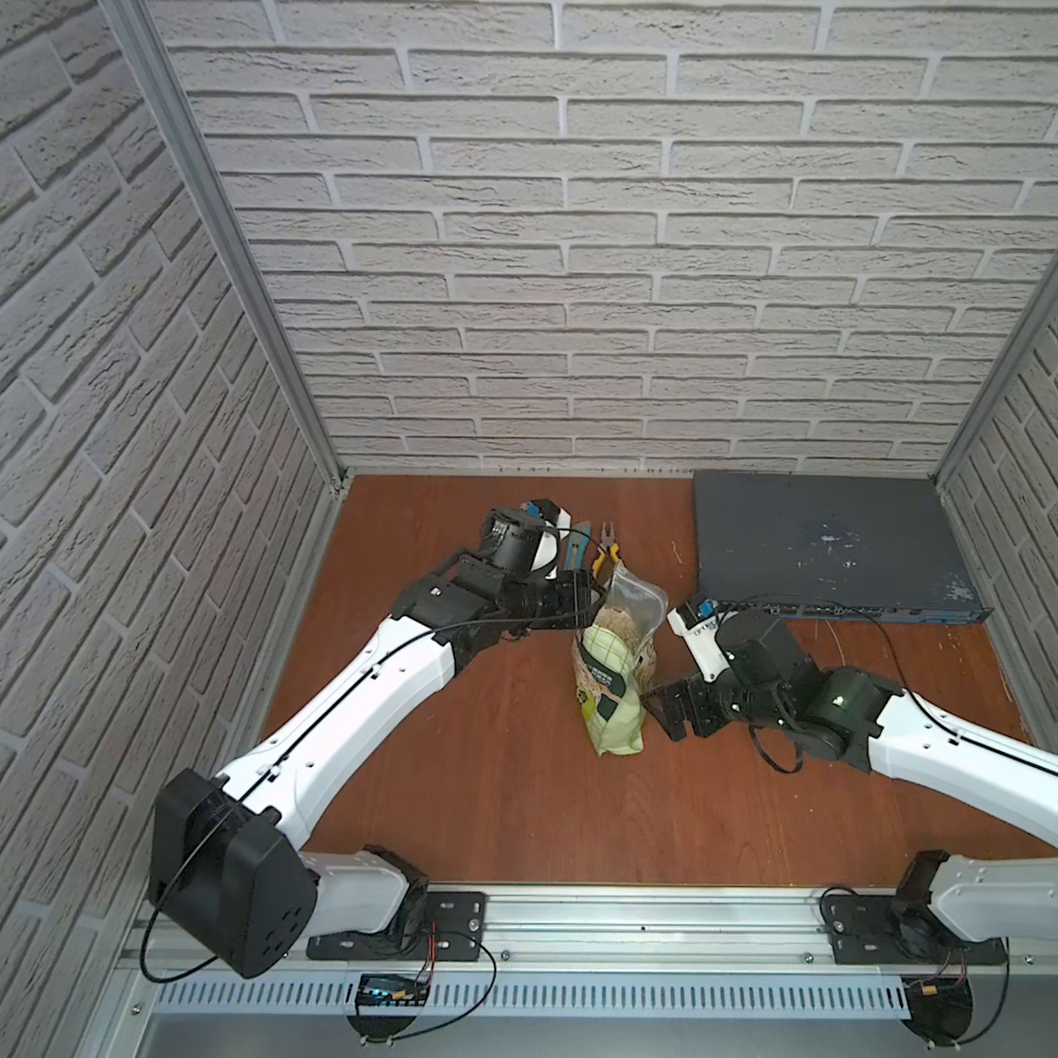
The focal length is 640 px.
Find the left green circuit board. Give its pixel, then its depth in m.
(372, 990), 0.738 m
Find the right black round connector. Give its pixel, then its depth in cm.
(941, 1011), 72.1 cm
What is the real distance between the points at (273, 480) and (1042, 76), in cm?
121.0
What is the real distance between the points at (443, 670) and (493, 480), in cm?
75.3
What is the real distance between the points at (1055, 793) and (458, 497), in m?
1.03
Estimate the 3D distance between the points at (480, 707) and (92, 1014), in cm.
52.1
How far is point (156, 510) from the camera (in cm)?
77.7
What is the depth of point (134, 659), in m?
0.74
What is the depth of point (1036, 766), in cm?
47.7
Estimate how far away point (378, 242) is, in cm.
92.2
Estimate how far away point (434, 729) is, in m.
0.91
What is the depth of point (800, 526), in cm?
110.4
